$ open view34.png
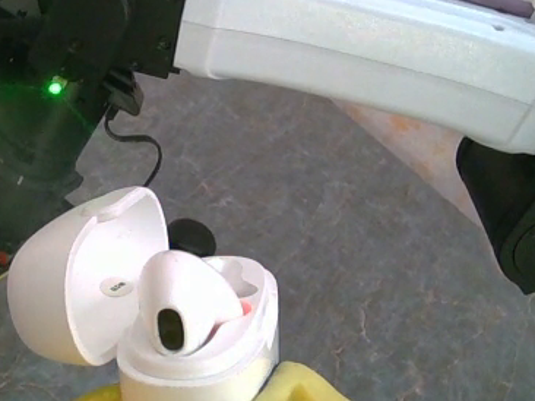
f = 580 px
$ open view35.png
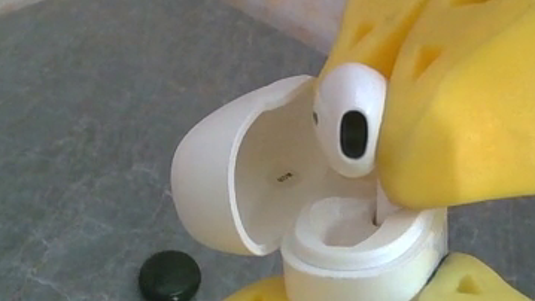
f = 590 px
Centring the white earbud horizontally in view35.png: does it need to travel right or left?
Left.
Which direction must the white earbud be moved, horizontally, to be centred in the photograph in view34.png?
Right.
